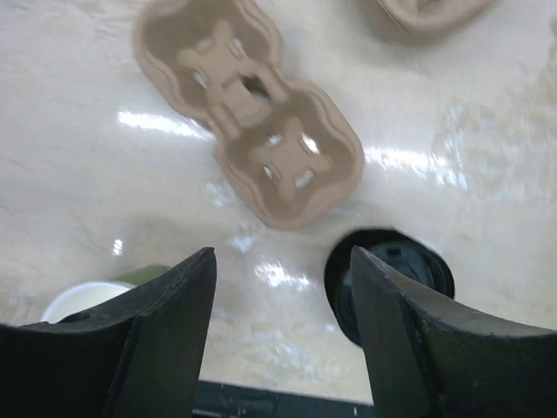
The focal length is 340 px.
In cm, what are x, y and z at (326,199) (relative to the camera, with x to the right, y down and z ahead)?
(3.3, -1.2, 27.3)

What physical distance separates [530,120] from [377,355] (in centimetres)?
30.5

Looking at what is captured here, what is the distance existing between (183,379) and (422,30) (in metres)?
0.260

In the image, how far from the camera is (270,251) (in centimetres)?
32.1

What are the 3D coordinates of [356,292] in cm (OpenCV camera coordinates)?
(2.9, 3.2, 13.9)

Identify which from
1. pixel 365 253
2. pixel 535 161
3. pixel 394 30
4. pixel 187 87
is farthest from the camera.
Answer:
pixel 535 161

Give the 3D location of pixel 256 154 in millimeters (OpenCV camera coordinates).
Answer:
(-26, -54, 311)

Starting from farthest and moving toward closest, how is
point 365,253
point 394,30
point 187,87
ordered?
point 187,87
point 394,30
point 365,253

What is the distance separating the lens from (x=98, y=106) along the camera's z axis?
1.026ft

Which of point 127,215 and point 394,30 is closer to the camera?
point 394,30

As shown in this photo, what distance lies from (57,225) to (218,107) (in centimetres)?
19.6

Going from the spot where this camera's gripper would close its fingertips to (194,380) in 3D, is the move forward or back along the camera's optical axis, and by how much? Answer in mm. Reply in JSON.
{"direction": "back", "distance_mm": 33}

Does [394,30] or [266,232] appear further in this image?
[266,232]

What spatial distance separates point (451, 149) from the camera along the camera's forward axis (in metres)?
0.310

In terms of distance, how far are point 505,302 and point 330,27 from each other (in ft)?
0.991

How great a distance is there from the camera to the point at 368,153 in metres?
0.311

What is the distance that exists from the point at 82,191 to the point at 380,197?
279 millimetres

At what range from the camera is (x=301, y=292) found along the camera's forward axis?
0.324 metres

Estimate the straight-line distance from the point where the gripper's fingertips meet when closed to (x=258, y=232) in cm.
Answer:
17.2

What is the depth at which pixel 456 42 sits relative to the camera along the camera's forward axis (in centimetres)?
30.2

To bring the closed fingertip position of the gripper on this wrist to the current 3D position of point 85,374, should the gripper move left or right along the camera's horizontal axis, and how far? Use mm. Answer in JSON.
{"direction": "left", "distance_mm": 31}

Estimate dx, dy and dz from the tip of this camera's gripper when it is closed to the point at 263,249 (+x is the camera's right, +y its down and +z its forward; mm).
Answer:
(-19, 15, 172)

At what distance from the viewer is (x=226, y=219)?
319mm

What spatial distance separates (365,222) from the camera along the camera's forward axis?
12.47 inches

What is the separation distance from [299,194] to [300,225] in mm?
38

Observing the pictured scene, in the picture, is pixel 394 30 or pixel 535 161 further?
pixel 535 161

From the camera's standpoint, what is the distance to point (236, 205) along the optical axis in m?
0.318
